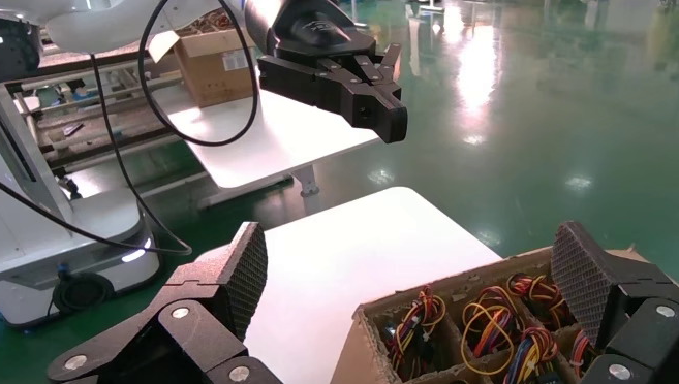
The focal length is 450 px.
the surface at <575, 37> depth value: 415 centimeters.
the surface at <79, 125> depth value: 240 centimeters.
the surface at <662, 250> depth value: 170 centimeters.
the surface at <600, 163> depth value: 229 centimeters.
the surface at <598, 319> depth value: 11 centimeters.
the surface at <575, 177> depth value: 220 centimeters.
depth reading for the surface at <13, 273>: 162 centimeters.
